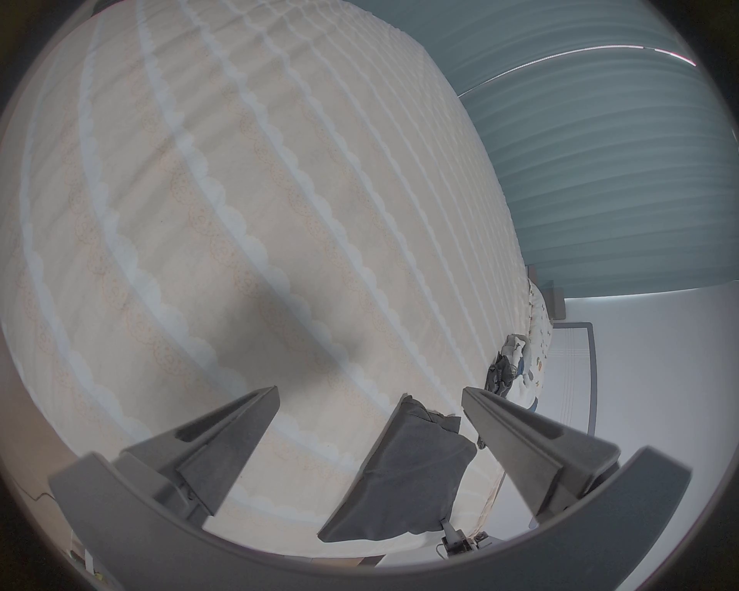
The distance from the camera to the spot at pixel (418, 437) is 21.9 cm.
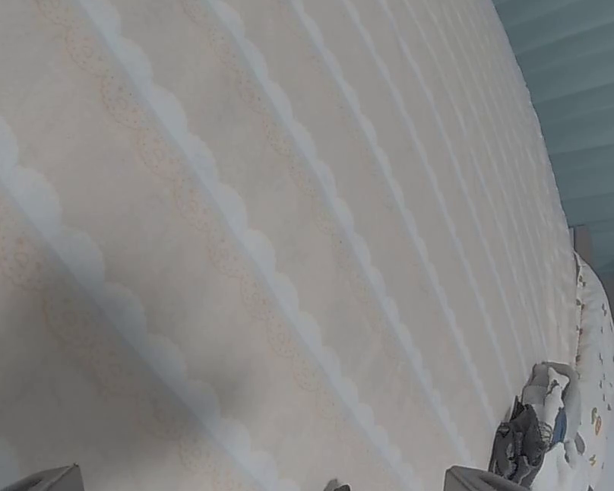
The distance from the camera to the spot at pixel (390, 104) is 34.6 cm.
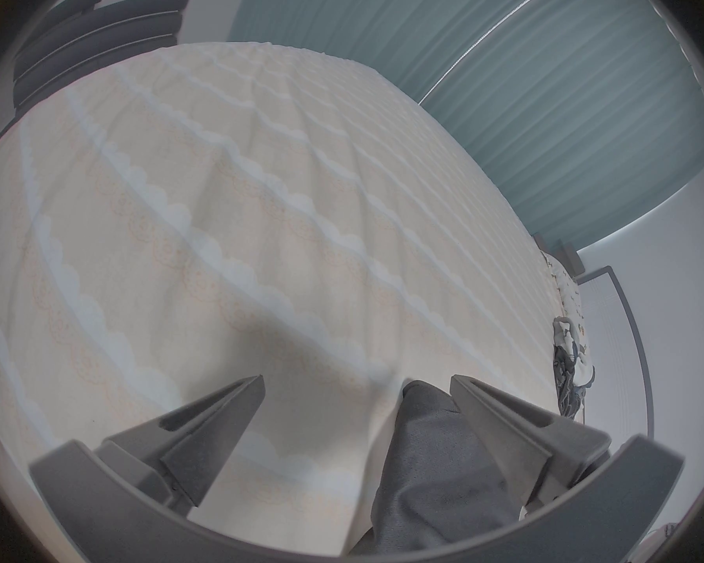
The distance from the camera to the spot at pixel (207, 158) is 12.5 cm.
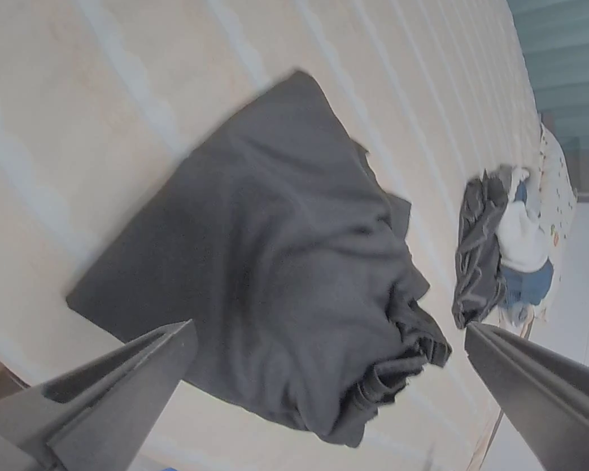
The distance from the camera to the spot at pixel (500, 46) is 56.4 cm.
